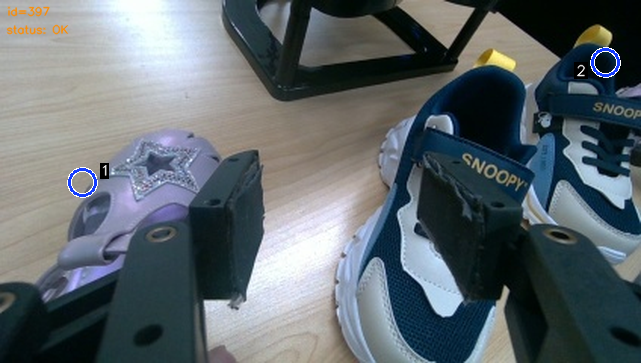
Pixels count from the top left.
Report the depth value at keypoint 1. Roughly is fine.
approx. 203 mm

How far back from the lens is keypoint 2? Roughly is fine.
approx. 308 mm

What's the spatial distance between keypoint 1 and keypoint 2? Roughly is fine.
approx. 446 mm

